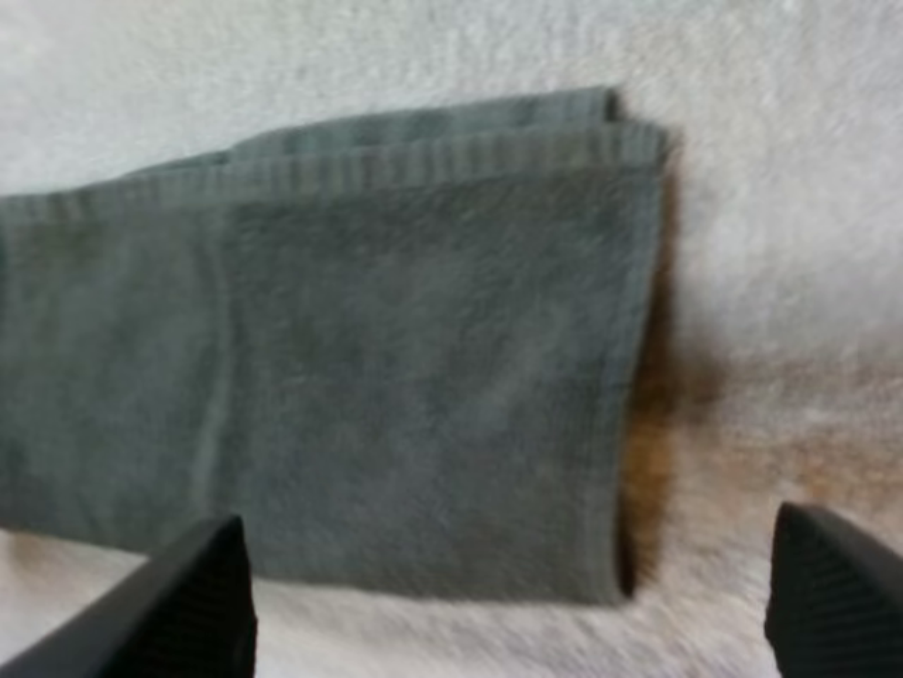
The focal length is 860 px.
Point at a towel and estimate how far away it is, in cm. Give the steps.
Location: (356, 332)
Edge pixels: (319, 583), (333, 122)
Size in the image = √((333 - 319)² + (583 - 122)²) = 461 px
True size ≈ 15.5 cm
Distance = focal length × true size / size in the image = 860 × 15.5 / 461 = 28.9 cm
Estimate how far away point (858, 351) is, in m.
0.201
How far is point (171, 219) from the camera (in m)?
0.335
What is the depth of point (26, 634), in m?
0.377
